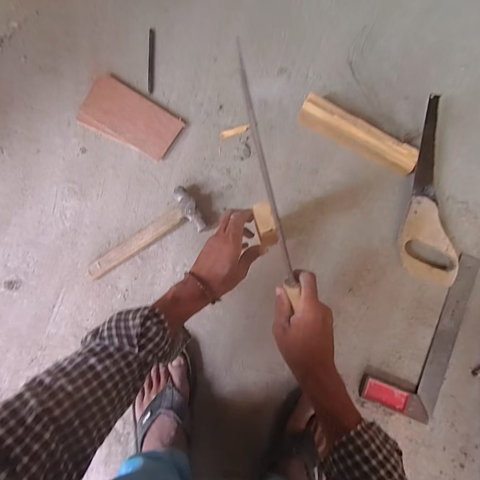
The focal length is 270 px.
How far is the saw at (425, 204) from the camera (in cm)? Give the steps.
Edge pixels: (429, 98), (450, 286)
Physical size across the line of sight ≈ 33.9 cm
Apparent size = sqrt((450 - 429)^2 + (286 - 98)^2) = 189 px
Depth = focal length * physical size / apparent size = 270 * 33.9 / 189 = 48.4 cm
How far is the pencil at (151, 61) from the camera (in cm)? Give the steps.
Edge pixels: (152, 28), (150, 95)
Physical size across the line of sight ≈ 13.8 cm
Apparent size = sqrt((152 - 150)^2 + (95 - 28)^2) = 67 px
Depth = focal length * physical size / apparent size = 270 * 13.8 / 67 = 55.6 cm
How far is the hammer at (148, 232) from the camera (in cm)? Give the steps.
Edge pixels: (88, 269), (202, 217)
Physical size across the line of sight ≈ 24.0 cm
Apparent size = sqrt((202 - 88)^2 + (269 - 217)^2) = 125 px
Depth = focal length * physical size / apparent size = 270 * 24.0 / 125 = 51.8 cm
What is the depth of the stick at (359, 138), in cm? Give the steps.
Edge pixels: (302, 105), (416, 165)
Physical size across the line of sight ≈ 24.0 cm
Apparent size = sqrt((416 - 302)^2 + (165 - 105)^2) = 129 px
Depth = focal length * physical size / apparent size = 270 * 24.0 / 129 = 50.2 cm
